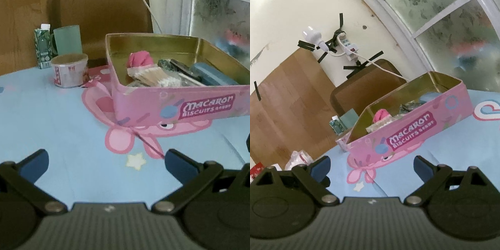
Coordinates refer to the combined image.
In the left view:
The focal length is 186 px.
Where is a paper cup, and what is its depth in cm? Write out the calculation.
Position in the image: (69, 71)
Endpoints: (53, 72), (87, 68)
Apparent size = √((87 − 53)² + (72 − 68)²) = 34 px
Real size ≈ 7.1 cm
Depth = focal length × real size / apparent size = 186 × 7.1 / 34 = 38.8 cm
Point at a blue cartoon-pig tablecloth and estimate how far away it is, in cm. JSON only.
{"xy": [44, 121], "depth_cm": 29.3}
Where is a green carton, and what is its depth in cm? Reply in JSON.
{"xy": [42, 48], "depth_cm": 48.2}
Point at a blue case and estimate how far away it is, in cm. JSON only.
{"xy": [213, 76], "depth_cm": 35.2}
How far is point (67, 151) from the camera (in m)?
0.238
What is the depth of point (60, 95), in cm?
35.9
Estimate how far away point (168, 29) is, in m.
0.699
